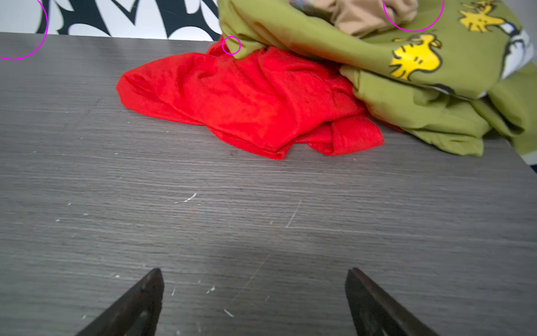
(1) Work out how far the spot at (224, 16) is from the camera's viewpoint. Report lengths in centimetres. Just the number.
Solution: 21.9
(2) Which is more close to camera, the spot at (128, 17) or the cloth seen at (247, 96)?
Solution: cloth seen at (247, 96)
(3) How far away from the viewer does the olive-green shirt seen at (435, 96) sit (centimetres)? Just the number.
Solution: 16.2
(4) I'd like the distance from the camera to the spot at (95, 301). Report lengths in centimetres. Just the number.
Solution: 12.6
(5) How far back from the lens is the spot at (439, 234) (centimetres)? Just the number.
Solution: 15.0
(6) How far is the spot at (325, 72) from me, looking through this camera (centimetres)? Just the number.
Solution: 19.9
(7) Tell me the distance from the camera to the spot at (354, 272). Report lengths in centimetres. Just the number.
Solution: 8.8
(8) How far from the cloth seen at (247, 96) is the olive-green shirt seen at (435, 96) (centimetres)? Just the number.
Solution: 17.3
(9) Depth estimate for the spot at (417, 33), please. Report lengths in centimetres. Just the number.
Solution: 15.2
